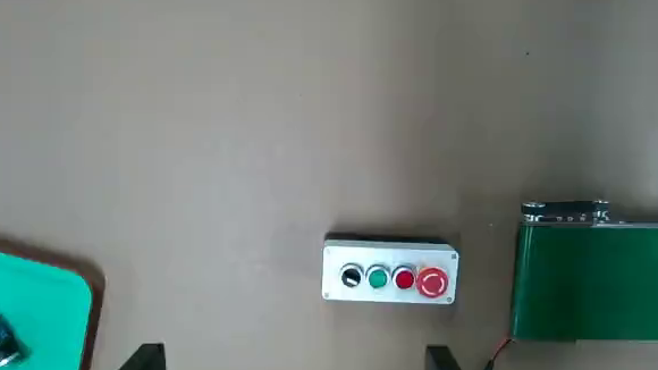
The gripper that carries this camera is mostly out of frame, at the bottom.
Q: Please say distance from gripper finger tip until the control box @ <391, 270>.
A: 411 millimetres
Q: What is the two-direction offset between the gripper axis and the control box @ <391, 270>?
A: right 90 millimetres; down 76 millimetres
